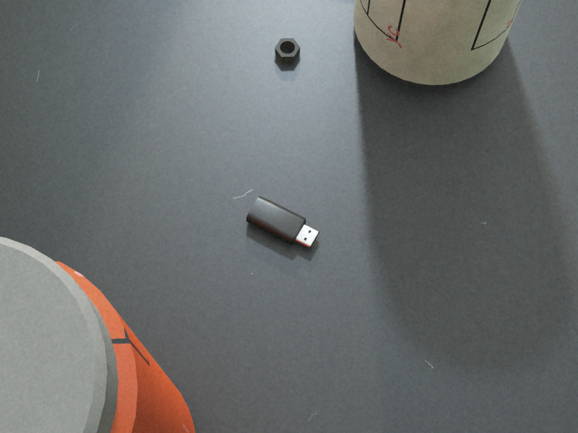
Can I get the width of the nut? roughly 10 mm
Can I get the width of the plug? roughly 12 mm
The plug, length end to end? roughly 28 mm
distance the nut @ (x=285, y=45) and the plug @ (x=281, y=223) roughly 88 mm
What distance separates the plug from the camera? roughly 315 mm
